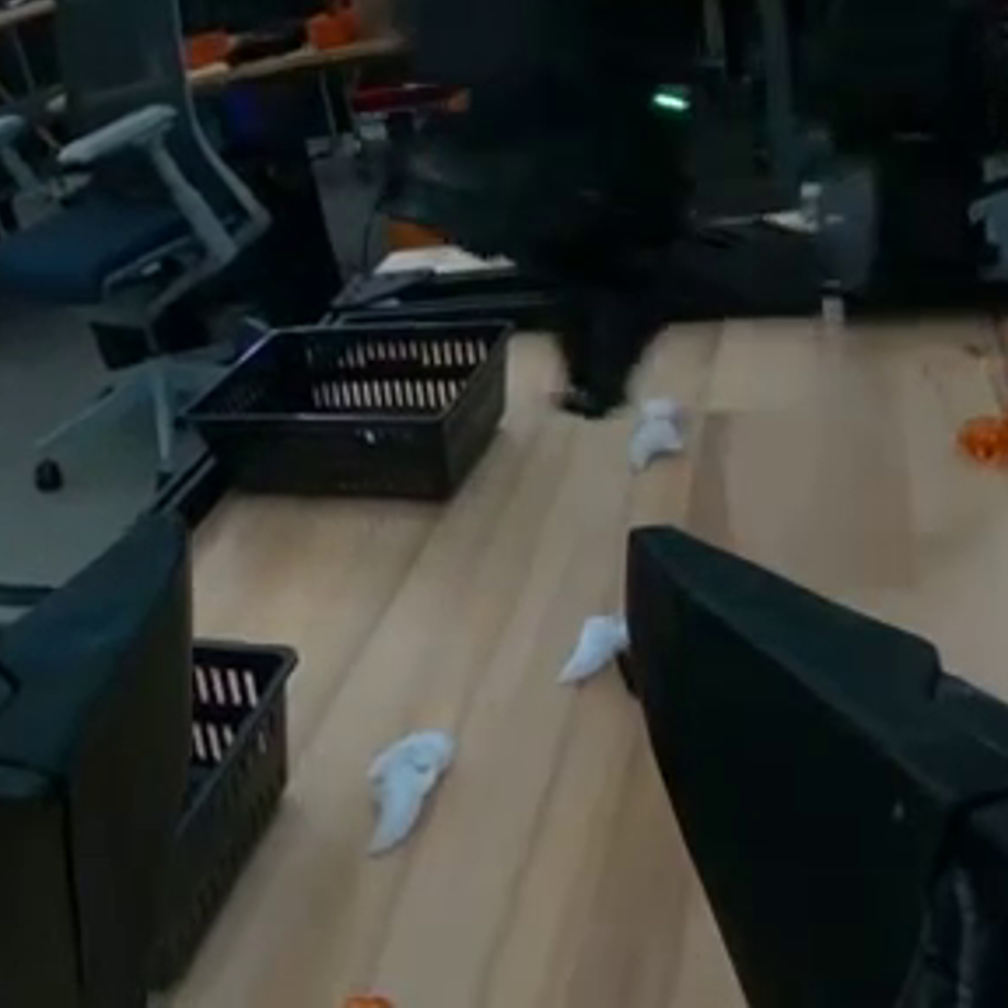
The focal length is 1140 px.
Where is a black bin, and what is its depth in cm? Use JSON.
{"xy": [386, 428], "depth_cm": 54.9}
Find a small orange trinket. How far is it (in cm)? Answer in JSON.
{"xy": [985, 435], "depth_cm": 49.6}
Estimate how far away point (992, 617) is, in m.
0.40
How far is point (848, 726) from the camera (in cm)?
7.0
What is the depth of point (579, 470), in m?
0.56
